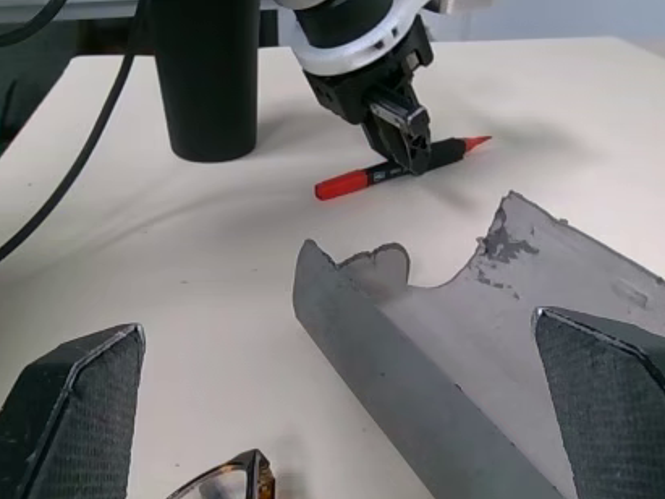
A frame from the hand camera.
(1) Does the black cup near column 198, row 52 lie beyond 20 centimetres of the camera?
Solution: yes
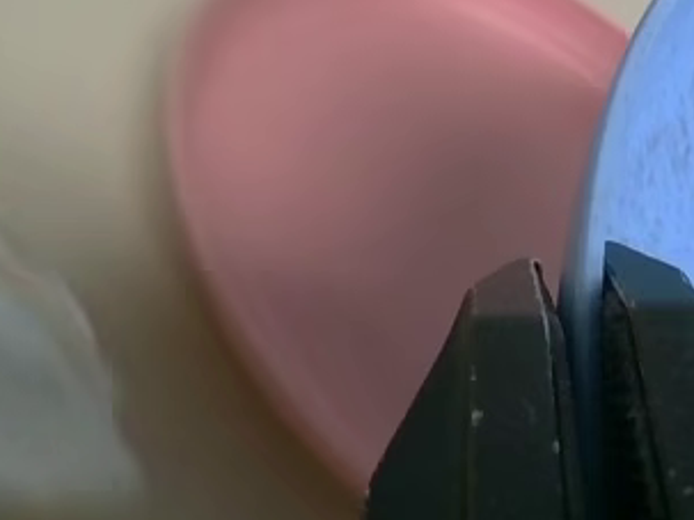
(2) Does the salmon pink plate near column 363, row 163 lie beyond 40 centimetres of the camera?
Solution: no
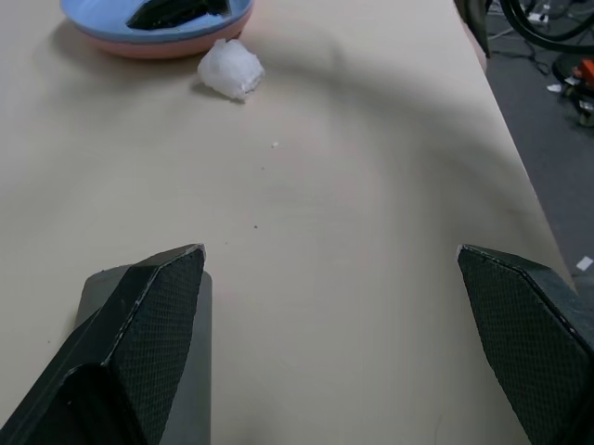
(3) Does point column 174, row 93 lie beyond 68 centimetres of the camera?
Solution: no
